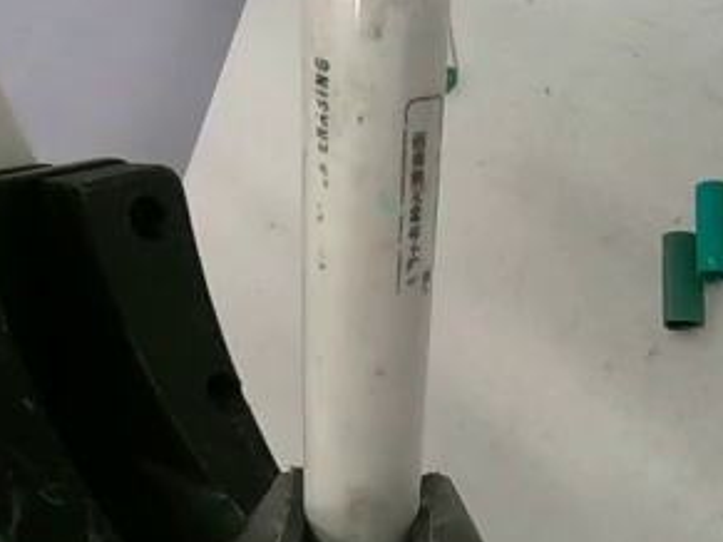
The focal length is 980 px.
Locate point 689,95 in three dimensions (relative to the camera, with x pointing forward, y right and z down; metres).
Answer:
(0.332, 0.111, -0.059)

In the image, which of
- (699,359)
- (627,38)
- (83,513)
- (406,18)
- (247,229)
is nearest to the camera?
(406,18)

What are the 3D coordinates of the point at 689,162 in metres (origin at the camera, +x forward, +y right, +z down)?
(0.325, 0.109, -0.036)

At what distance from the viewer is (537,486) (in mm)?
348

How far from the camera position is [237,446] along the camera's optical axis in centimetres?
16.0

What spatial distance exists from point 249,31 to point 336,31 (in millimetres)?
594

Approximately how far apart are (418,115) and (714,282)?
0.234 metres

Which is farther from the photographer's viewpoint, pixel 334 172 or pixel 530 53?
pixel 530 53

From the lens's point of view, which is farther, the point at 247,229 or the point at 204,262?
the point at 204,262

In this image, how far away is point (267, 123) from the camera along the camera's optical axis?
0.616m

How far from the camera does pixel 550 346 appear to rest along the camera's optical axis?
0.360 metres

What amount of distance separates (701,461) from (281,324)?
29.3 cm

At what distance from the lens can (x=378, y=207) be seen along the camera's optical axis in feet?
0.323

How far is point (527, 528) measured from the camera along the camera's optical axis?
1.141 ft

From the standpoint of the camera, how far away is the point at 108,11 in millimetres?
697

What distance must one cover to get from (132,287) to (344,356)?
0.064 metres

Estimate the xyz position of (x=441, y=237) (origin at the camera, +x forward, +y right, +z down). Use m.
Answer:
(0.435, 0.035, -0.014)

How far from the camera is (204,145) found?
693 mm

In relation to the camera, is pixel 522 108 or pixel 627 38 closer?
pixel 627 38

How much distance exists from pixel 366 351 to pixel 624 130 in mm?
273

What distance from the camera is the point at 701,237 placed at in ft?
0.988

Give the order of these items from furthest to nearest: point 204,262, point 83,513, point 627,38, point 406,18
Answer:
point 204,262 > point 627,38 > point 83,513 > point 406,18

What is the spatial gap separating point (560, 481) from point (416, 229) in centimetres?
26.1
